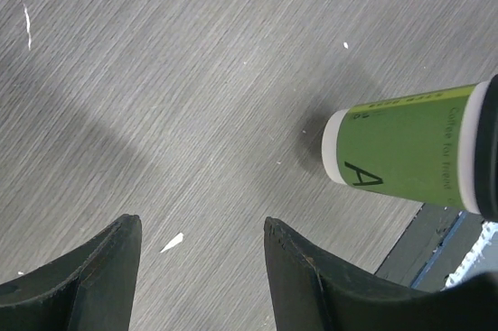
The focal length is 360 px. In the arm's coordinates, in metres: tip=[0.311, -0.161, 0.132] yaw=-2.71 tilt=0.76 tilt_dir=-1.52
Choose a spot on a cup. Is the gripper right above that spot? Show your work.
Cup: pixel (408, 151)
Spot straight below the gripper: (147, 176)
Gap right in the image ≈ 0.141 m
Gap up in the image ≈ 0.024 m
Image right, in the arm's axes = (cos(yaw), sin(yaw)) = (cos(-2.71), sin(-2.71)) = (-0.908, -0.418)
Image up, in the arm's axes = (-sin(yaw), cos(yaw)) = (0.418, -0.908)
Move = gap right · image right + gap up · image up = 0.141 · (-0.908, -0.418) + 0.024 · (0.418, -0.908) = (-0.118, -0.081) m
Goal = tip + move = (0.311, -0.161) + (-0.118, -0.081) = (0.193, -0.242) m
Distance to move = √((-0.118)² + (-0.081)²) = 0.143 m
Lined up (within 0.02 m)? 0.143 ≥ 0.02, so no
